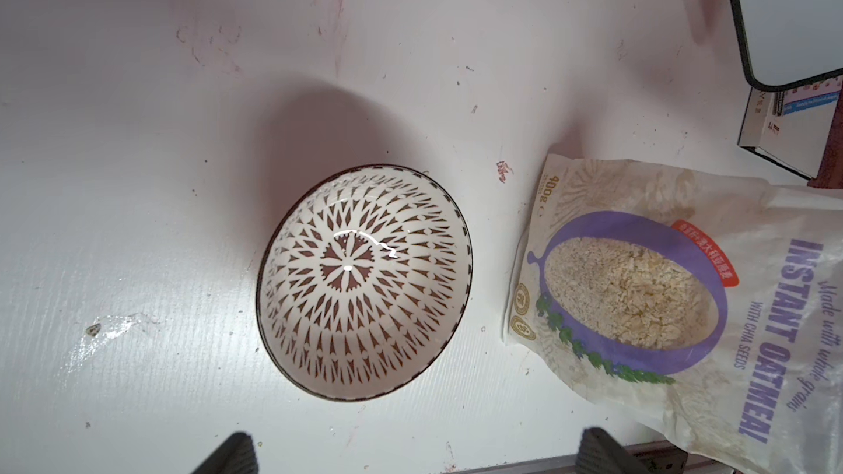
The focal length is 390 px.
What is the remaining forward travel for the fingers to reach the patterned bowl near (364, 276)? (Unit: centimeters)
~13.9 centimeters
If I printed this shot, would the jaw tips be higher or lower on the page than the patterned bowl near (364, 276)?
Lower
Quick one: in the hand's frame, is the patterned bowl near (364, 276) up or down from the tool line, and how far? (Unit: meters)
Down by 0.046 meters
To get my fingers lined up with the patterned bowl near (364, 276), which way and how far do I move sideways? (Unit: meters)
Left by 0.032 meters
